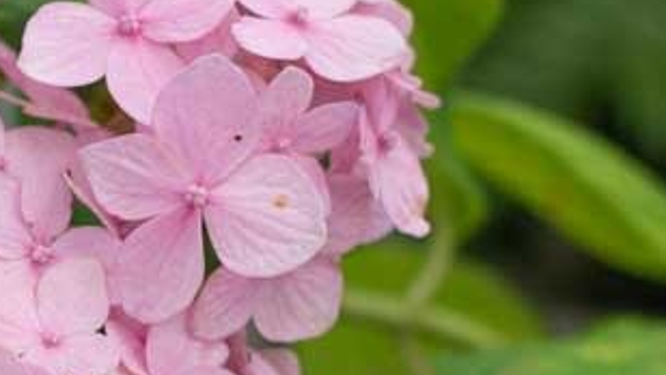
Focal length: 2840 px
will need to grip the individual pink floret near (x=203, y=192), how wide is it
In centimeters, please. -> 3.1
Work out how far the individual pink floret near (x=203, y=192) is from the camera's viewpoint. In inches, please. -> 13.2
